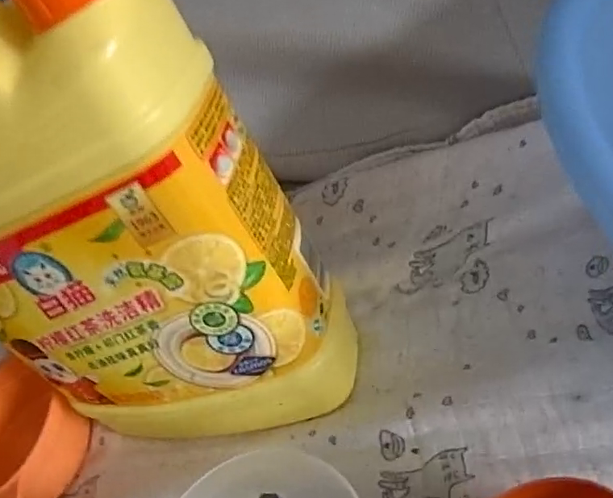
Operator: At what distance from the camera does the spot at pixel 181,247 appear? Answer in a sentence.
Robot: Seen from the camera, the spot at pixel 181,247 lies at a depth of 18.7 centimetres.
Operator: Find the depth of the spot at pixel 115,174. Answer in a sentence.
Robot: Measured from the camera, the spot at pixel 115,174 is 16.6 centimetres away.
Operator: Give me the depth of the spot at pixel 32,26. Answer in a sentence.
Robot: The photo places the spot at pixel 32,26 at a depth of 15.1 centimetres.
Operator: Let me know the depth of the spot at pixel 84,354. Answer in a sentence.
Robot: Relative to the camera, the spot at pixel 84,354 sits at a depth of 22.8 centimetres.
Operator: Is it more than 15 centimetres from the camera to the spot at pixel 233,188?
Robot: Yes.
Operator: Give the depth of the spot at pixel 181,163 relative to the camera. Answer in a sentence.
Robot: The camera is separated from the spot at pixel 181,163 by 17.2 centimetres.
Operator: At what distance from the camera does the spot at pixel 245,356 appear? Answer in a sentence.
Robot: In this image, the depth of the spot at pixel 245,356 is roughly 22.4 centimetres.
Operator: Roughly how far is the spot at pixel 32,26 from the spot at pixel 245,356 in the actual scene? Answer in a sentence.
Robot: The actual distance between the spot at pixel 32,26 and the spot at pixel 245,356 is close to 14.0 centimetres.
